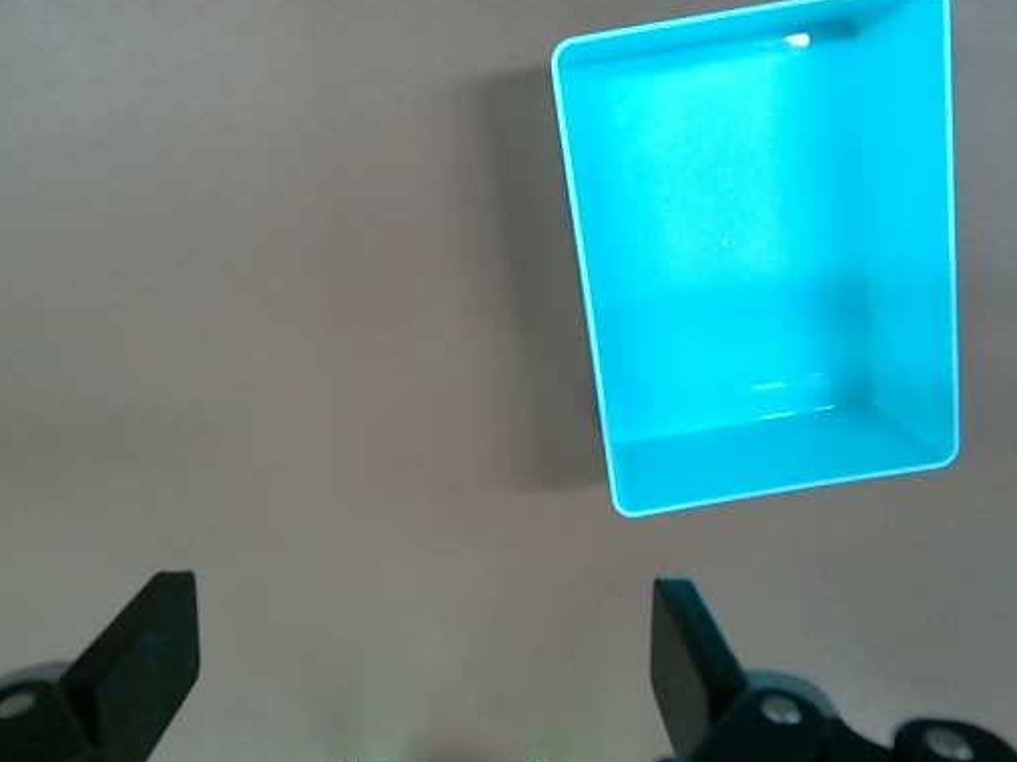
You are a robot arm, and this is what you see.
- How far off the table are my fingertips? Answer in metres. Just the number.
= 0.447
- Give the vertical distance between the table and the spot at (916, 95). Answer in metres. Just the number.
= 0.083
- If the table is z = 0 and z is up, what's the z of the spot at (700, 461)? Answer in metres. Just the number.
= 0.055
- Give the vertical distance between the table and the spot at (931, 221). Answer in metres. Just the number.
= 0.098
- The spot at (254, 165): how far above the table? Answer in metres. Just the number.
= 0.000
